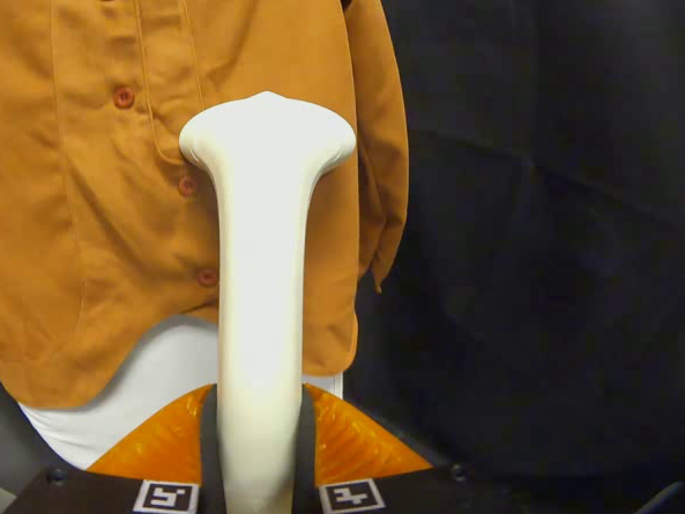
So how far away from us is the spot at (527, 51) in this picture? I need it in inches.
17.2 inches
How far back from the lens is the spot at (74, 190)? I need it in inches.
8.8 inches
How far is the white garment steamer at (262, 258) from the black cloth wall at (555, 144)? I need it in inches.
20.1 inches
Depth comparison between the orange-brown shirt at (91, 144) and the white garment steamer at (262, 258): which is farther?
The orange-brown shirt
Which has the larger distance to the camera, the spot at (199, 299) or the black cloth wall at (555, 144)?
The black cloth wall at (555, 144)
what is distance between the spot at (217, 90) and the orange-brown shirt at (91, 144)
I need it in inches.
4.3 inches
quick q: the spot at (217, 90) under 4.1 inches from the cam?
No
